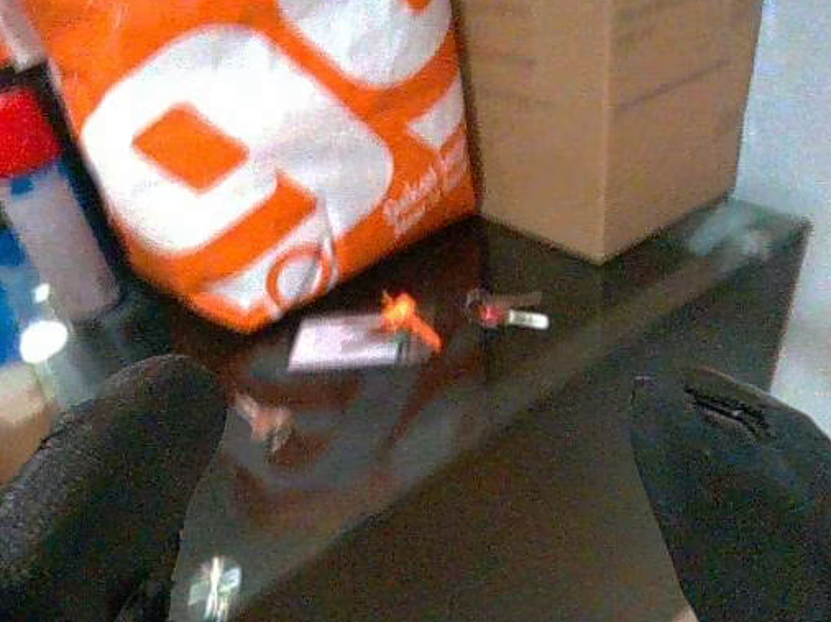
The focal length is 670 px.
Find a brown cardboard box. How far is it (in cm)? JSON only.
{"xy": [610, 58], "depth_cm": 46.2}
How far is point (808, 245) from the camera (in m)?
0.58
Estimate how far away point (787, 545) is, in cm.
6.7
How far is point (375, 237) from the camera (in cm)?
58.7
